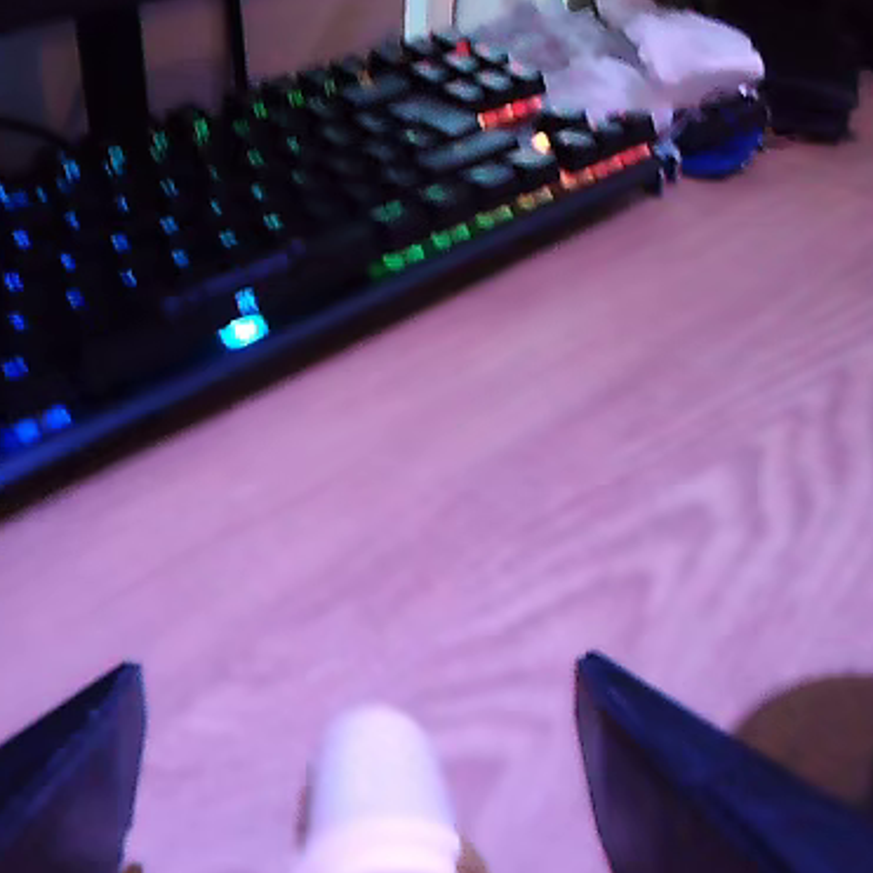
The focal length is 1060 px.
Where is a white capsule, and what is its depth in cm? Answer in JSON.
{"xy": [375, 845], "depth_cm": 17.7}
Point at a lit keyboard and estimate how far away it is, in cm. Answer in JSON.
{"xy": [187, 260], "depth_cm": 33.2}
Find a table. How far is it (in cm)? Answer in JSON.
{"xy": [681, 471], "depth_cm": 31.0}
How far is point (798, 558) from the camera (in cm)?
28.1
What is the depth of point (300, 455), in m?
0.318
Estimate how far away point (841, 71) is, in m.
0.502
